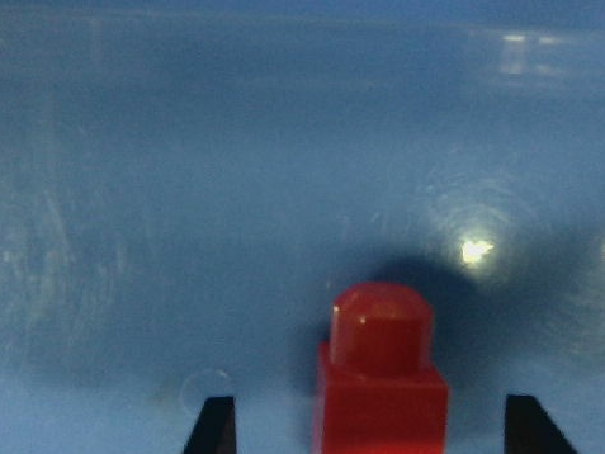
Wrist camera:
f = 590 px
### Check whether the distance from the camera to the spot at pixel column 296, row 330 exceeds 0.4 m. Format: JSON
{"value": false}

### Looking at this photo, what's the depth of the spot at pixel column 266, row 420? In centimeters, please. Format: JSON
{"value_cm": 18.0}

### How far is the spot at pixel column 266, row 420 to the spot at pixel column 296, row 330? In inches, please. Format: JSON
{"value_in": 1.2}

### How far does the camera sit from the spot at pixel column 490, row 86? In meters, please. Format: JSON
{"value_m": 0.165}

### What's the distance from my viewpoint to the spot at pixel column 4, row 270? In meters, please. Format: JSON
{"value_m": 0.170}

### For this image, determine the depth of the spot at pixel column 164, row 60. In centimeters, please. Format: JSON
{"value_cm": 16.2}

